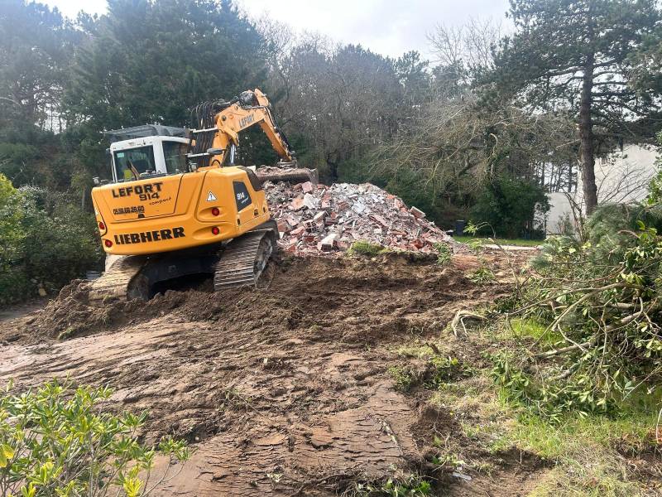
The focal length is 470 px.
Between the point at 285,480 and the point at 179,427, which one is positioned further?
the point at 179,427

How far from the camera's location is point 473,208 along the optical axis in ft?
71.5

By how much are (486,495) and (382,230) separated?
30.5ft

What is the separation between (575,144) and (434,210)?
22.9 feet

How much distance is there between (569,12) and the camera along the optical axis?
13930 millimetres

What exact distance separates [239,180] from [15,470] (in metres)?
5.44

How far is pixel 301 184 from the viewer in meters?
13.7

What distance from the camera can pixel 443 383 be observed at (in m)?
3.68

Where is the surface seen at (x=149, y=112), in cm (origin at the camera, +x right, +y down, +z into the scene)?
(-734, -550, 1892)

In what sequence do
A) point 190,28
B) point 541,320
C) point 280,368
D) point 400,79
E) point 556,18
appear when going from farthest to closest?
1. point 400,79
2. point 190,28
3. point 556,18
4. point 541,320
5. point 280,368

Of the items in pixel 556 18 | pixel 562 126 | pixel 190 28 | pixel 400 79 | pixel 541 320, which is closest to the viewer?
pixel 541 320

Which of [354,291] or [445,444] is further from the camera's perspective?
[354,291]

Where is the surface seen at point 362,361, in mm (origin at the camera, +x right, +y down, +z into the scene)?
(270, 957, 3967)

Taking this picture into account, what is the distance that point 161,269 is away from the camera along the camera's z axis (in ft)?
22.7

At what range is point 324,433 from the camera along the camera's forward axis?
9.22ft

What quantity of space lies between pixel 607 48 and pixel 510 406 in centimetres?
1423

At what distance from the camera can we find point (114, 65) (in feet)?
63.2

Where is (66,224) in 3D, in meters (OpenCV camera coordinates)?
(-6.75, -0.62, 11.95)

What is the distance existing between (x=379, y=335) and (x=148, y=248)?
138 inches

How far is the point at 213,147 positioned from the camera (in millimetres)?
7883

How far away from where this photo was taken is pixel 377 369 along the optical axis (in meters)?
3.79

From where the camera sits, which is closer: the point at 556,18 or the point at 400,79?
the point at 556,18

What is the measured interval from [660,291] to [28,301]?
1060cm
